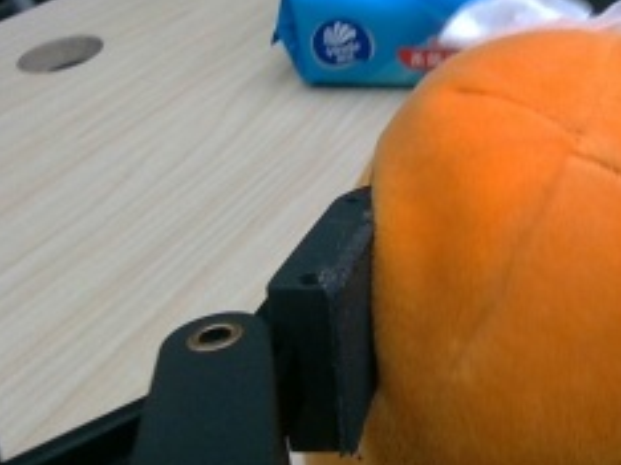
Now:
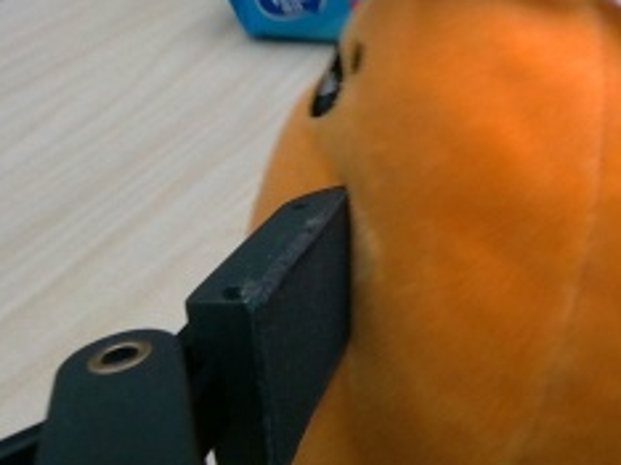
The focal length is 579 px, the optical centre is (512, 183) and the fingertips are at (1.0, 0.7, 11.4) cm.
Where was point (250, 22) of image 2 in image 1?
[308, 72]
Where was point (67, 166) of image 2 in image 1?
[161, 207]
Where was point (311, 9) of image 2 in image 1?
[362, 58]
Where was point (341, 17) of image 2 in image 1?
[390, 64]
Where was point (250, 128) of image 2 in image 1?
[314, 168]
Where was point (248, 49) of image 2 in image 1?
[306, 95]
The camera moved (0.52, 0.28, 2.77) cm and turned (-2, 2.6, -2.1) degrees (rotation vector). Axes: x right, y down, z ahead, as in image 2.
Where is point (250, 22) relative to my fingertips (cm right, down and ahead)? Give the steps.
In image 1: (308, 72)
Lens distortion: small
Without the rotation = (308, 72) rotated by (2, -2.6, 2.1) degrees = (281, 41)
Parallax in x = 281 - 250 = 31 px
Pixels from centre = 281 - 512 = -231 px
Depth = (focal length · move right - pixels from centre · move ahead) / parallax = (579 · 0.52 - (-231) · 2.77) / 31 = (301.08 - (-639.87)) / 31 = 940.95 / 31 = 30.4 cm
Right of the camera ≈ -13.9 cm
Down from the camera ≈ -8.5 cm
From the fingertips = (right, down, depth) - fingertips = (-13.9, -8.5, 30.4) - (1.0, 0.7, 11.4) = (-14.9, -9.2, 19.0) cm
Between the fingers? no
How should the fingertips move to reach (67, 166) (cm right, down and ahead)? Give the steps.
In image 1: (161, 207)
Lens distortion: small
Without the rotation = (161, 207) rotated by (2, -2.6, 2.1) degrees = (124, 173)
Parallax in x = 124 - 67 = 57 px
Pixels from centre = 124 - 512 = -388 px
Depth = (focal length · move right - pixels from centre · move ahead) / parallax = (579 · 0.52 - (-388) · 2.77) / 57 = (301.08 - (-1074.76)) / 57 = 1375.84 / 57 = 24.1 cm
Right of the camera ≈ -18.8 cm
Down from the camera ≈ -0.7 cm
From the fingertips = (right, down, depth) - fingertips = (-18.8, -0.7, 24.1) - (1.0, 0.7, 11.4) = (-19.8, -1.4, 12.7) cm
Between the fingers? no
